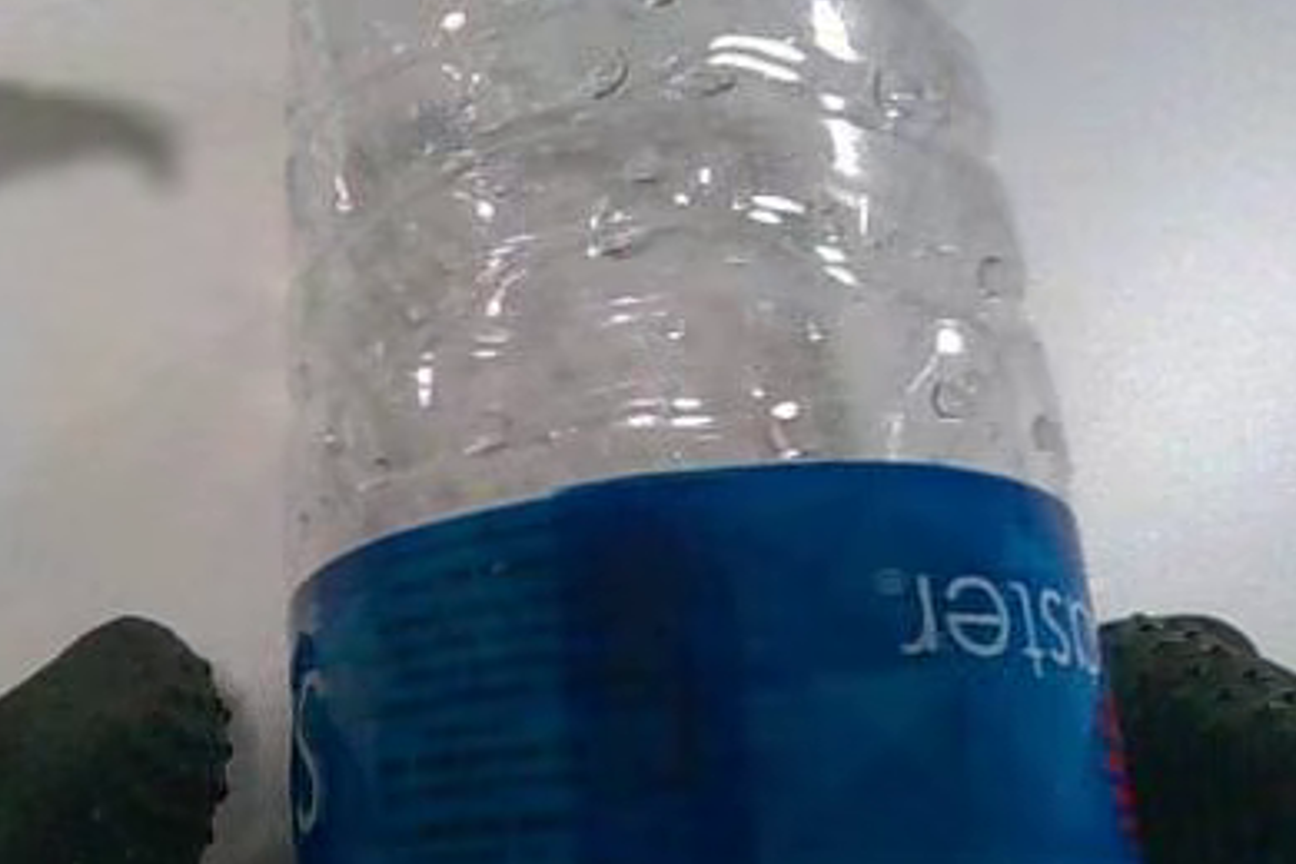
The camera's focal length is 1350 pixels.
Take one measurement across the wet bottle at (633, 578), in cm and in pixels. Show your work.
Physical span ≈ 4.8 cm
Endpoints: (304, 578), (1081, 578)
Span in the image = 1081 − 304 = 777 px
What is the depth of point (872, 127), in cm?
9.1
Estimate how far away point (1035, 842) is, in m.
0.07
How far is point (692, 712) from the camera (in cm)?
7.4
